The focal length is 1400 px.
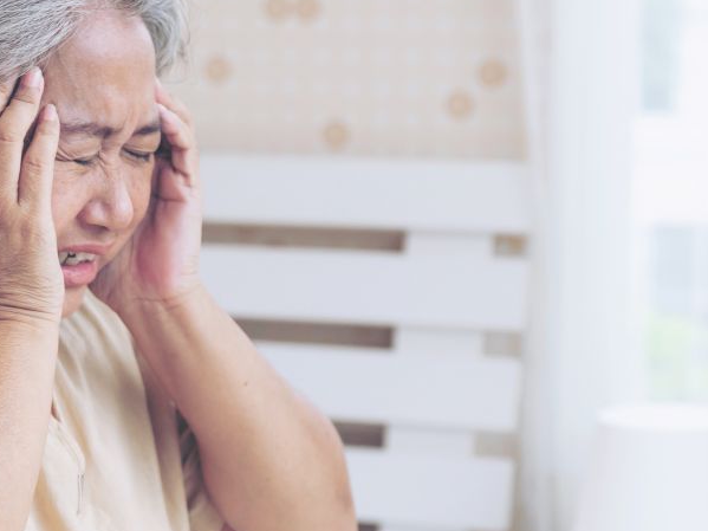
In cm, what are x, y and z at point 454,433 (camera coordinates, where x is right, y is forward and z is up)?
(17, 236, -28)

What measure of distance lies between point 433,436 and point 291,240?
44 centimetres

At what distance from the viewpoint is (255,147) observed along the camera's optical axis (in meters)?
2.49

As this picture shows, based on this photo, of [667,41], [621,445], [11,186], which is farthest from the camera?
[667,41]

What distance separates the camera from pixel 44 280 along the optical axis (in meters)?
1.03

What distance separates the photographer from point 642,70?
7.81ft

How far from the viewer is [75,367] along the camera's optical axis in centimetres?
124

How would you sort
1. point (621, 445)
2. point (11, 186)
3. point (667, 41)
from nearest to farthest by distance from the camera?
point (11, 186), point (621, 445), point (667, 41)

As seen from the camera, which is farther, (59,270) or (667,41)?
(667,41)

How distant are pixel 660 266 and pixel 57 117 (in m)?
1.52

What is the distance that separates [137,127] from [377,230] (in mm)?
1317

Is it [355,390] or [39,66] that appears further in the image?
[355,390]

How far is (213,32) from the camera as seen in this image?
98.1 inches

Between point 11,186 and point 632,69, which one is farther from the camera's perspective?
point 632,69

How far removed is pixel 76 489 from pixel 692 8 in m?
1.57

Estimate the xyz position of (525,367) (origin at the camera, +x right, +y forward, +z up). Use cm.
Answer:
(29, 241, -17)

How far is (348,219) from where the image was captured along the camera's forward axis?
7.85 ft

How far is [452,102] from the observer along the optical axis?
2.42 metres

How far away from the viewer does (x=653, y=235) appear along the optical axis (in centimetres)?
238

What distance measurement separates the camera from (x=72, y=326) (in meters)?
1.30

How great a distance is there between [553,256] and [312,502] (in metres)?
1.11

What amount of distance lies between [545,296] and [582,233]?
0.13 m

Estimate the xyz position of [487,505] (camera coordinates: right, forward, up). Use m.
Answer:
(0.22, 2.33, -0.40)
